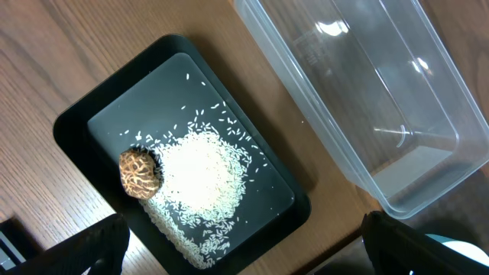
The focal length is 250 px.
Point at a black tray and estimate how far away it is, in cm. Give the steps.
Position in the image: (126, 105)
Opposite edges: (111, 76), (252, 260)
Span in pixels = √((252 - 111)² + (260 - 76)²) = 232 px
Actual span ≈ 28.5 cm
Distance from the camera = focal length · actual span / span in pixels = 250 · 28.5 / 232 = 30.7 cm
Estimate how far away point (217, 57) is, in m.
0.318
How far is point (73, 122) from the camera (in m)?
0.301
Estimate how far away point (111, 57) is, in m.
0.309
